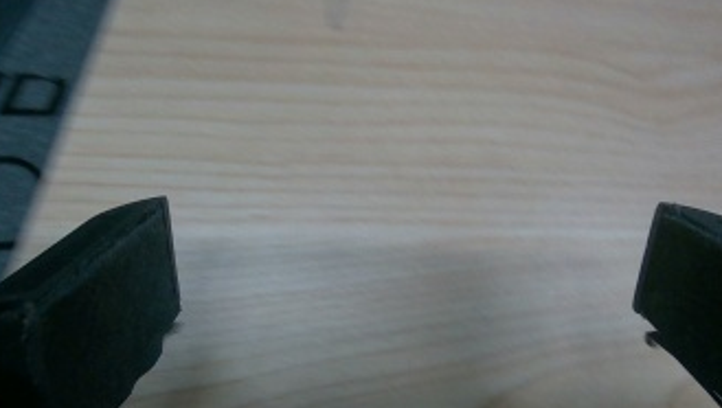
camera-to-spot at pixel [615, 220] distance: 14.5 cm
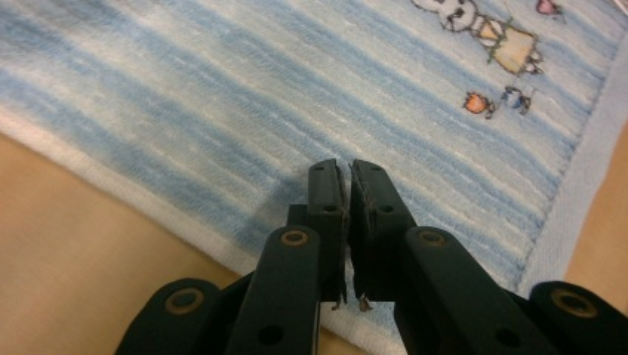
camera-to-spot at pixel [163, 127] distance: 11.4 cm
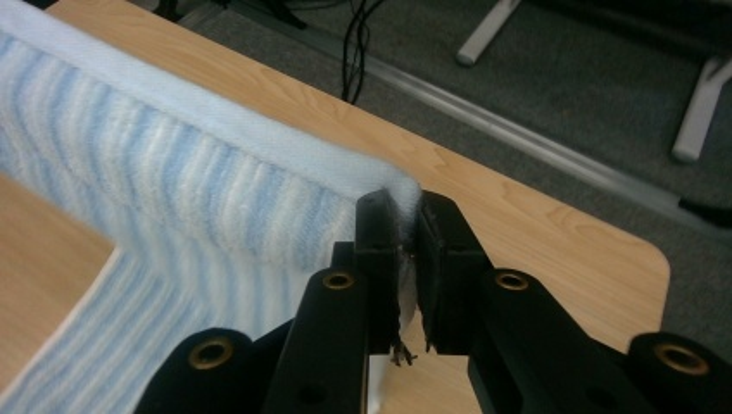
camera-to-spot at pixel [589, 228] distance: 37.6 cm
